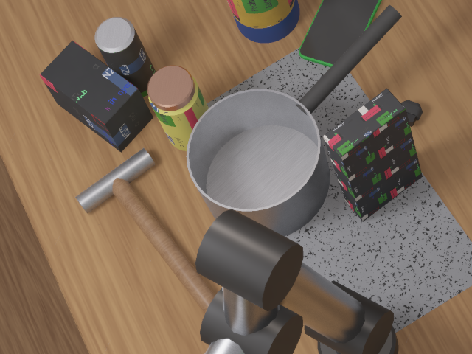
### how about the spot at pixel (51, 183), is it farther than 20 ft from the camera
No

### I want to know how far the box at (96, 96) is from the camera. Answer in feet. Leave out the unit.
7.6

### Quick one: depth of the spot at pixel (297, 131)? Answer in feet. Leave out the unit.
7.7

